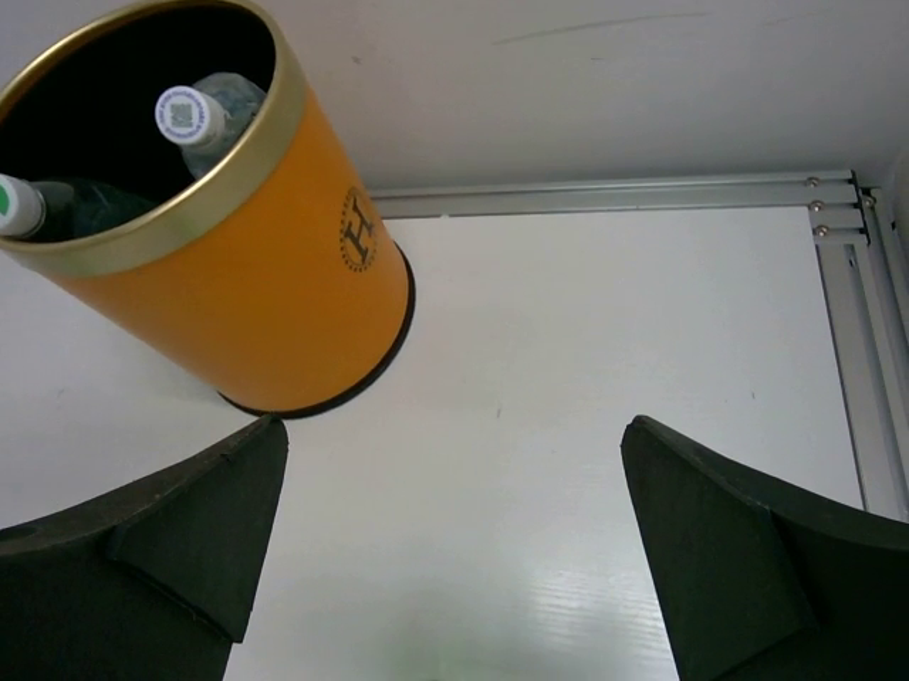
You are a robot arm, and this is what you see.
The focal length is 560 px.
Is the strip of image to the left of the white-capped bottle at (203, 117) narrower than the strip to its right? -> Yes
Which side of the frame, left or right, holds the white-capped bottle at (203, 117)? -> Left
